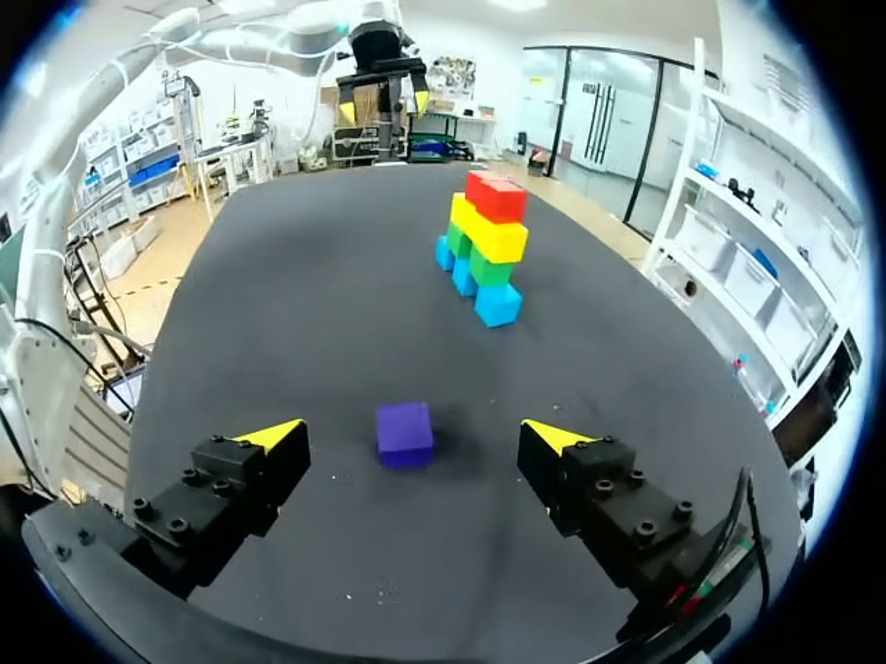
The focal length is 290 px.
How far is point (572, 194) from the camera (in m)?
3.38
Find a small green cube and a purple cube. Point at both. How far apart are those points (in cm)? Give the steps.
Small green cube: pixel (460, 242), depth ≈ 28.1 cm
Purple cube: pixel (404, 422), depth ≈ 15.7 cm
Gap across the image ≈ 14.3 cm
Depth gap = 28.1 - 15.7 = 12.4 cm
Distance = √(gap across the image² + depth gap²) = √(14.3² + 12.4²) = 18.9 cm
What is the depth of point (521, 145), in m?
4.34
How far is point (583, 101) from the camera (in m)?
2.83
